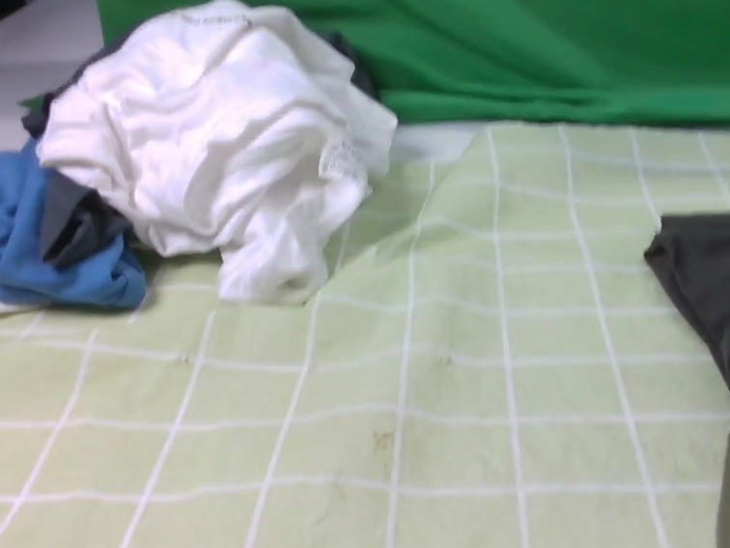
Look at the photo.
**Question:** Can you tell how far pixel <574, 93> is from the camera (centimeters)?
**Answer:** 61.8 cm

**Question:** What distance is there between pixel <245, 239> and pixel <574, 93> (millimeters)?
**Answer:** 291 mm

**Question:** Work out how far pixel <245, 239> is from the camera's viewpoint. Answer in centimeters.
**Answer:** 45.3 cm

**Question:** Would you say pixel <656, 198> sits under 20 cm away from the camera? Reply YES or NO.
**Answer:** NO

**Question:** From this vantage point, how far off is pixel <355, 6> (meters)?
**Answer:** 0.619 m

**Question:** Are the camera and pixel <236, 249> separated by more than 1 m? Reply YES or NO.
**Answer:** NO

